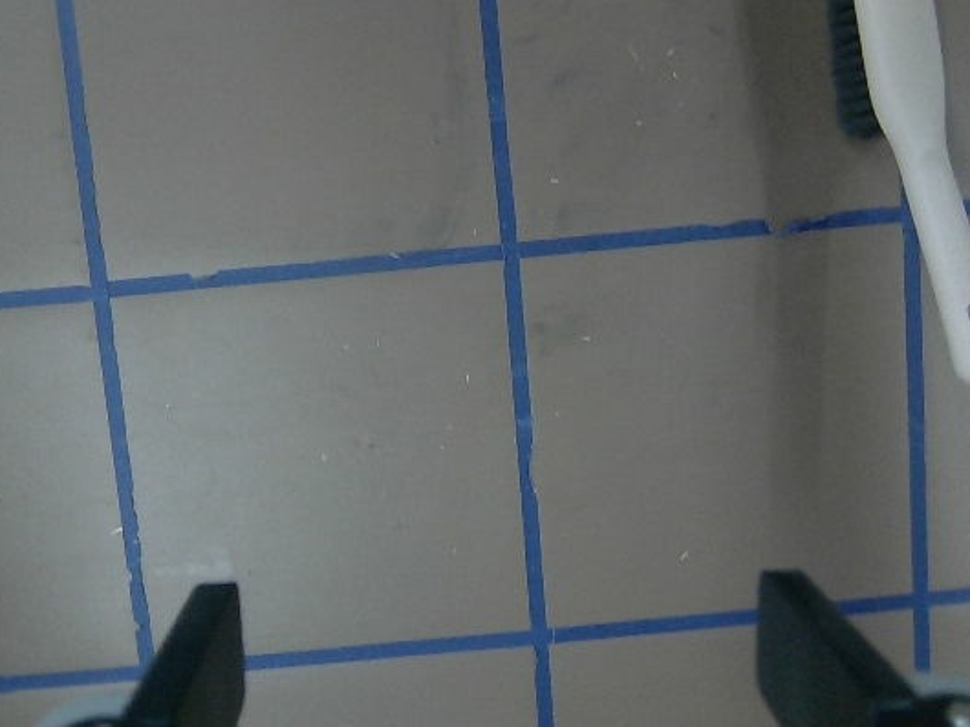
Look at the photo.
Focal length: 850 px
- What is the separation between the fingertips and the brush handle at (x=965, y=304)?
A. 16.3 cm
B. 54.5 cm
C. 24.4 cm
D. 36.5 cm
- D. 36.5 cm
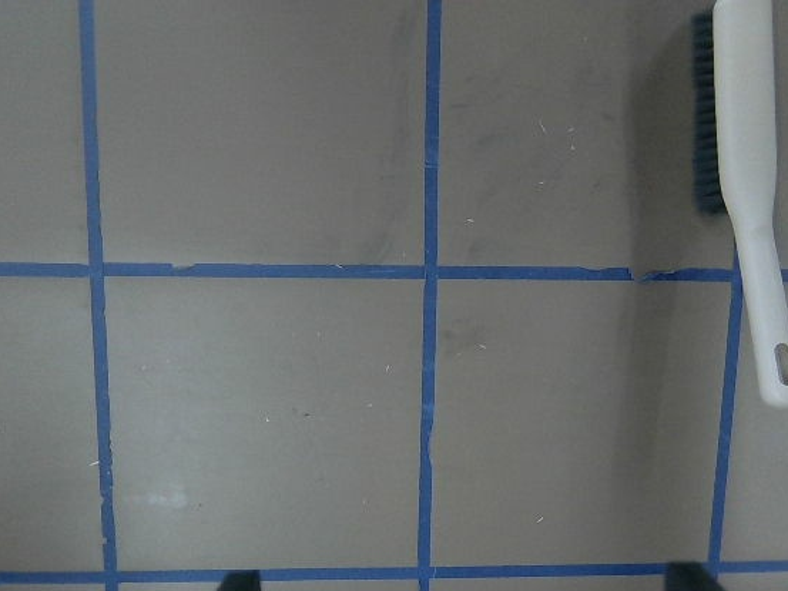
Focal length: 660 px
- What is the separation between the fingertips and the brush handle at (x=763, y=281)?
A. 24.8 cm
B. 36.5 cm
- B. 36.5 cm
